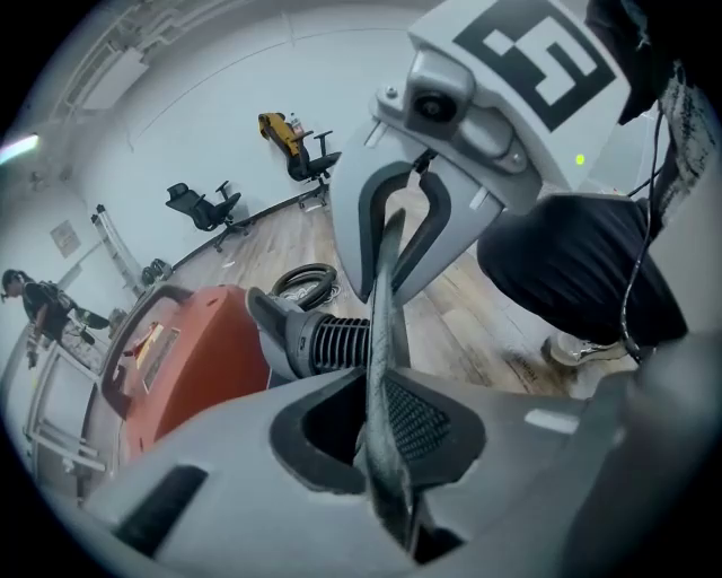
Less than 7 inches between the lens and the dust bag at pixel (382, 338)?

Yes

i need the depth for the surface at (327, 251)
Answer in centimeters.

About 104.7 centimeters

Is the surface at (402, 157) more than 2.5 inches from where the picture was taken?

Yes

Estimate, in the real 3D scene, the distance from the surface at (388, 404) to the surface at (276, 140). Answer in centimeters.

About 230.4 centimeters

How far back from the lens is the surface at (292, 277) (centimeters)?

About 82.2 centimeters

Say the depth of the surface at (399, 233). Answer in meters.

About 0.130 meters

